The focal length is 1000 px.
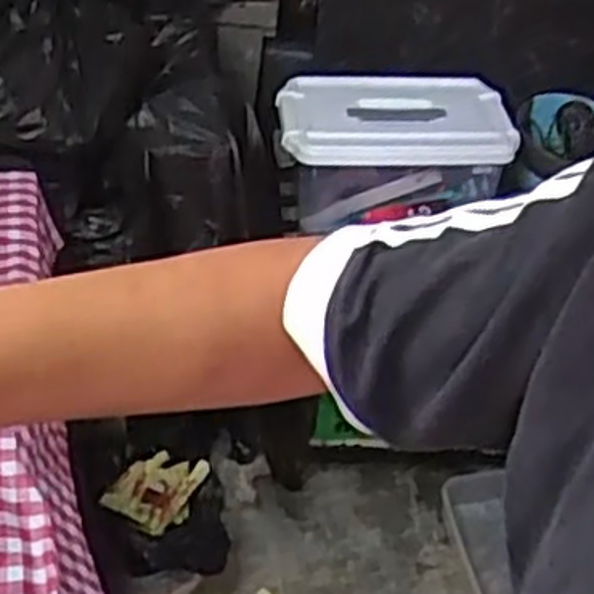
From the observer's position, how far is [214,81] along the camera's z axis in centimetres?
140.5

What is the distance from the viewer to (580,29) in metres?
1.724

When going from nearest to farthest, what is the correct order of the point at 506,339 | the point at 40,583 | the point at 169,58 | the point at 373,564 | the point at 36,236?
the point at 506,339
the point at 40,583
the point at 36,236
the point at 169,58
the point at 373,564

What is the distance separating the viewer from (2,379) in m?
0.364

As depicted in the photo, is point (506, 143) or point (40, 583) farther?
point (506, 143)

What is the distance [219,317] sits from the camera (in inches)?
16.66

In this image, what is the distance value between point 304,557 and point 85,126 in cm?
81.8

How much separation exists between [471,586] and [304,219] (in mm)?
652

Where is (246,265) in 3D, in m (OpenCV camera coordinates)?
(-0.023, -0.014, 0.452)

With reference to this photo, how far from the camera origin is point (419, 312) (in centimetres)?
40.2

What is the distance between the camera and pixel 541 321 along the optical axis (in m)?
0.359

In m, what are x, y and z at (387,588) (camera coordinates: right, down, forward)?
(0.147, 0.468, 1.630)

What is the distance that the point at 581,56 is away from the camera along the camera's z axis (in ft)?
5.719

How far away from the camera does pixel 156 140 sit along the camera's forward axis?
1315mm

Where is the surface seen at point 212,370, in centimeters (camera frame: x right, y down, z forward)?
(-3.5, 3.0, 42.1)

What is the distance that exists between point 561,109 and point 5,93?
92.9 cm

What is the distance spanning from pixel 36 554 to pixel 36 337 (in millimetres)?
506

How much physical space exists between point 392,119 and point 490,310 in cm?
128.7

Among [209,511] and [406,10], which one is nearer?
[209,511]

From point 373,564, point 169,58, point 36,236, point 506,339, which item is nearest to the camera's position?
point 506,339

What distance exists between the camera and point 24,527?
835mm

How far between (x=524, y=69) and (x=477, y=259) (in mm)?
1435

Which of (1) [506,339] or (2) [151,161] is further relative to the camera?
(2) [151,161]
